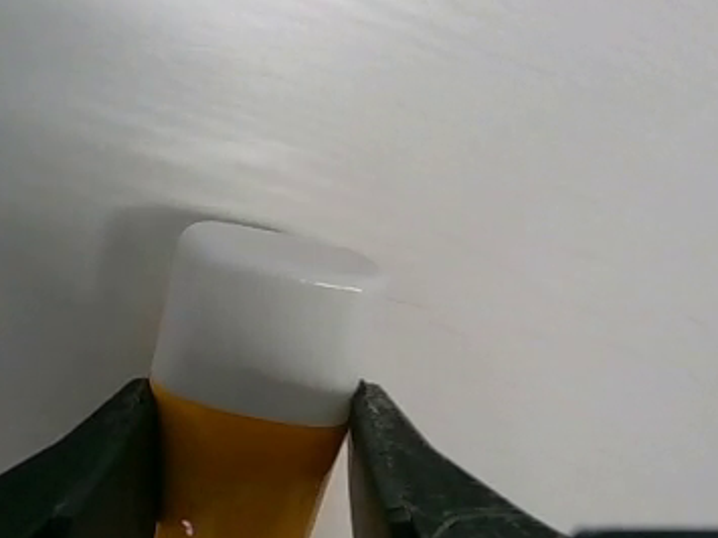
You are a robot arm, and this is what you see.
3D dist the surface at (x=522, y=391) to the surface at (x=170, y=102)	10.8 centimeters
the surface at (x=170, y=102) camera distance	13.6 centimeters
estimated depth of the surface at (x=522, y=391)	19.3 centimeters
